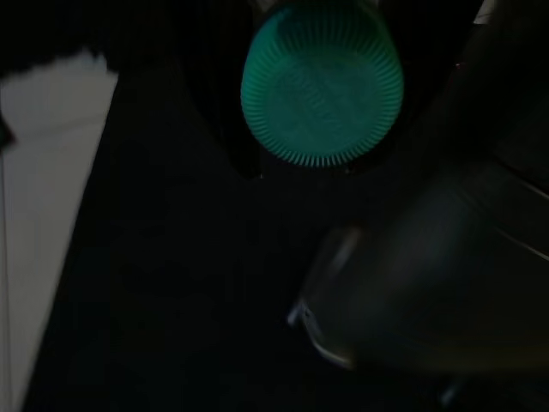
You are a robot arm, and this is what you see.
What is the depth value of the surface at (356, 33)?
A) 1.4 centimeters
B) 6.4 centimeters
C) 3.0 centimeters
B)
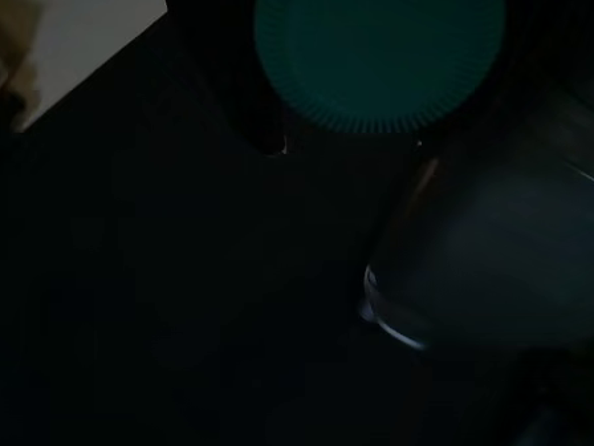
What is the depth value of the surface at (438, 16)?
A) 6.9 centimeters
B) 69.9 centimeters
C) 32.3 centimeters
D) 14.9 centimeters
A)
